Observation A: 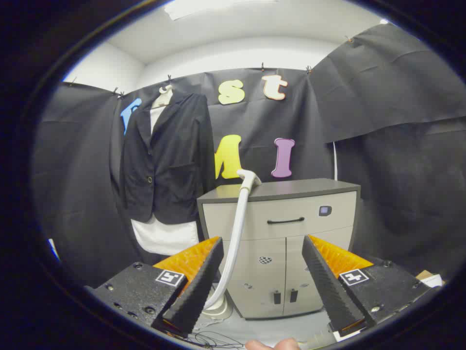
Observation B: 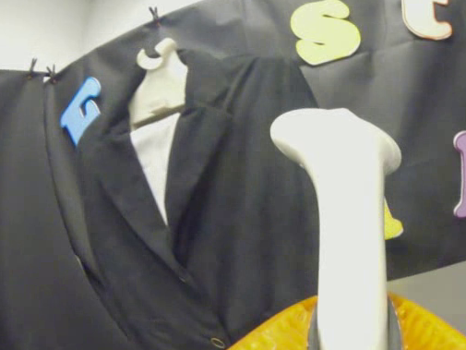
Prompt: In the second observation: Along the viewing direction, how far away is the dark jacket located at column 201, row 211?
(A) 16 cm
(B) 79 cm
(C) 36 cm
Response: C

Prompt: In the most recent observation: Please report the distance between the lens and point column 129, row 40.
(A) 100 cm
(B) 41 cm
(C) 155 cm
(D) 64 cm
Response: A

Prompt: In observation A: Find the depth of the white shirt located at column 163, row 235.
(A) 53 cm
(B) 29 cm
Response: A

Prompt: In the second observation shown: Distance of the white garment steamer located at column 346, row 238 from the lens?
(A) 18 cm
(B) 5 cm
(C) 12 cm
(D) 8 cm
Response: C

